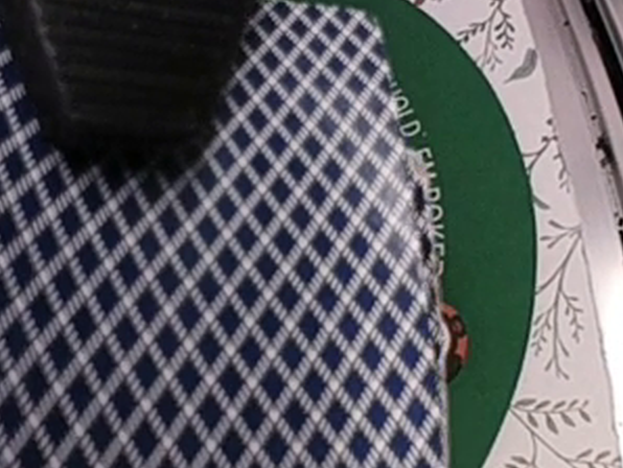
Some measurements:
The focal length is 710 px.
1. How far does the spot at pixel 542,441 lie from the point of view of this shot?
The camera is 26.6 centimetres from the spot at pixel 542,441.
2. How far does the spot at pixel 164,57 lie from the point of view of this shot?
The camera is 6.4 centimetres from the spot at pixel 164,57.
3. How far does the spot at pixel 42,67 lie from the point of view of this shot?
The camera is 5.8 centimetres from the spot at pixel 42,67.
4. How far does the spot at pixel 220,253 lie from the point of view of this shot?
The camera is 6.7 centimetres from the spot at pixel 220,253.
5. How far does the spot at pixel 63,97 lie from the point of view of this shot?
The camera is 5.8 centimetres from the spot at pixel 63,97.
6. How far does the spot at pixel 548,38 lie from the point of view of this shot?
The camera is 37.7 centimetres from the spot at pixel 548,38.
